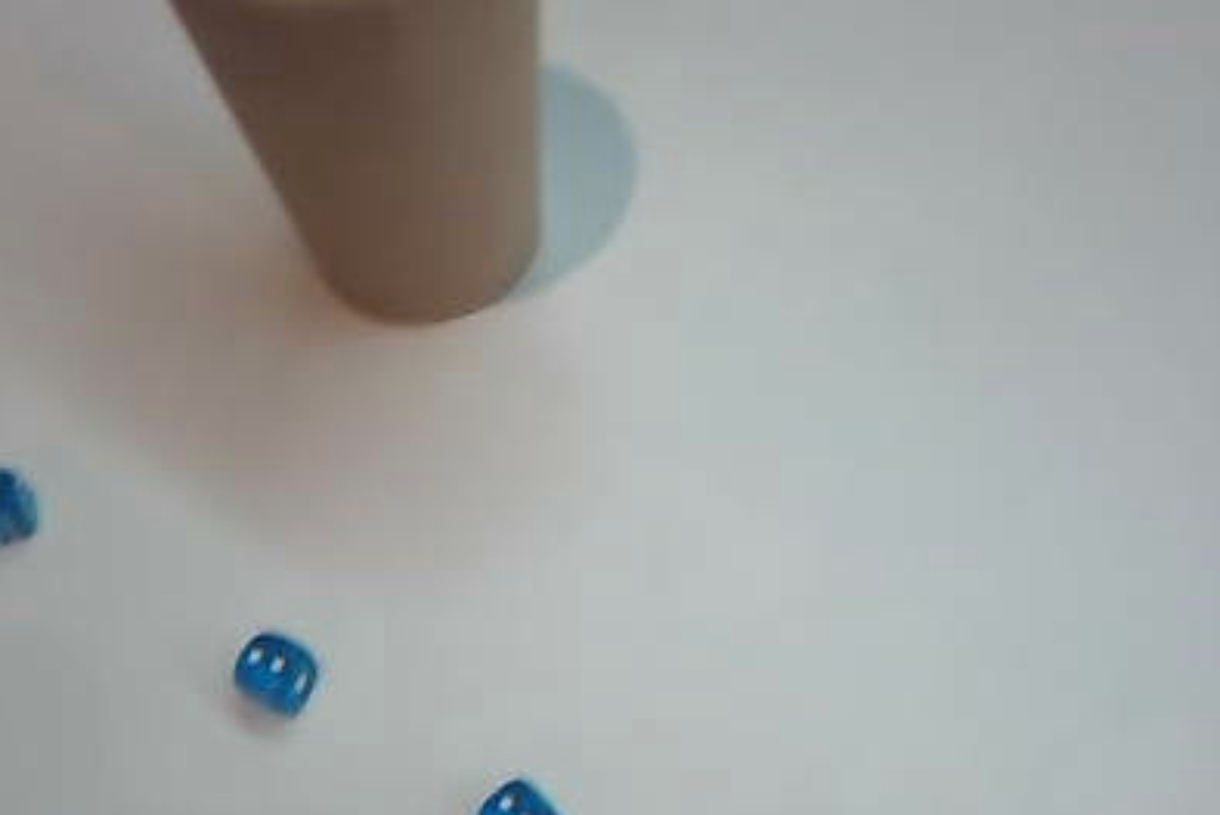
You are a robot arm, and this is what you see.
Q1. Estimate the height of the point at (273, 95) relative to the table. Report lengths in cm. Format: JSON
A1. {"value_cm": 7.1}

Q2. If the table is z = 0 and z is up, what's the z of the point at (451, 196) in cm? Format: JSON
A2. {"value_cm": 3.7}

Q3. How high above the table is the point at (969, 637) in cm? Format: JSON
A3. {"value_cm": 0.0}

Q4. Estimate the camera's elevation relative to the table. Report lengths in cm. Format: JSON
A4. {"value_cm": 24.4}

